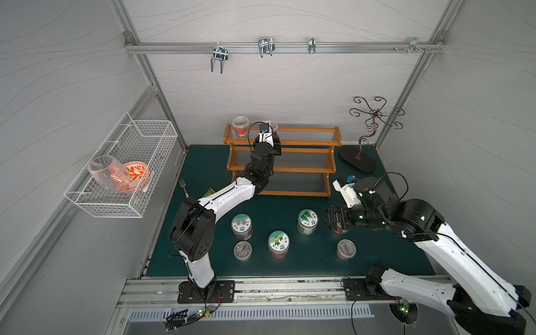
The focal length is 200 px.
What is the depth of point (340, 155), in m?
1.191
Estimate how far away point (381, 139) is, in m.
1.215
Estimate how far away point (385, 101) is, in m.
0.980
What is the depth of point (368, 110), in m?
0.946
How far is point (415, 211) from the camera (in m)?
0.431
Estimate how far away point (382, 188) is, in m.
0.461
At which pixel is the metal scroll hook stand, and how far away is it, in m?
(371, 123), 0.862 m
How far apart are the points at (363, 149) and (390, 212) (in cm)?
71.7
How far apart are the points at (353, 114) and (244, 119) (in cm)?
48.6
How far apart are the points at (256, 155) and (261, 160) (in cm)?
2.3
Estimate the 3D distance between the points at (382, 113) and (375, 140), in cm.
35.9
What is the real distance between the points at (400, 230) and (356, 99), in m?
0.727
